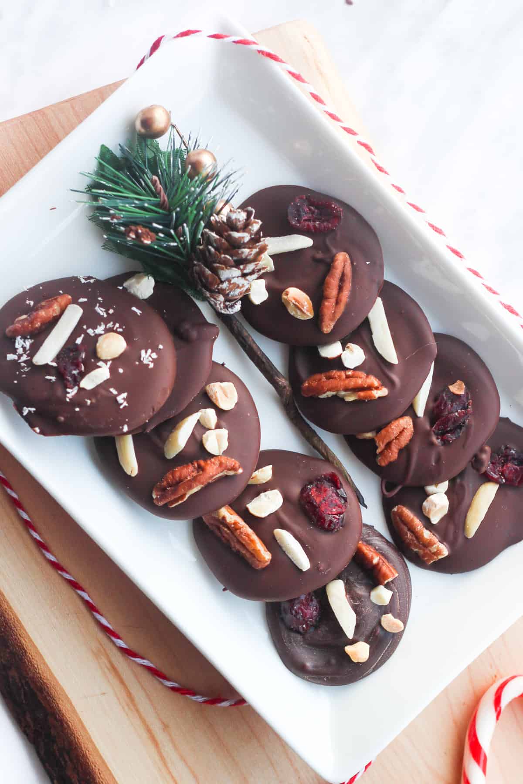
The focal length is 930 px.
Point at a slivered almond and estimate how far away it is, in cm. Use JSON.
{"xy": [382, 332], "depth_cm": 29.9}
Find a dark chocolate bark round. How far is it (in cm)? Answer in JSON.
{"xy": [291, 521], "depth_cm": 29.2}
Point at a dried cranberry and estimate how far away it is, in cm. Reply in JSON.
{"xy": [451, 412], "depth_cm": 30.1}
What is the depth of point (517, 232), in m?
0.36
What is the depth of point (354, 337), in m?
0.30
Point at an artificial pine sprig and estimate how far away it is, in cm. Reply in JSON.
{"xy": [144, 201], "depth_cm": 27.2}
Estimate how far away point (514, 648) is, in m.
0.33
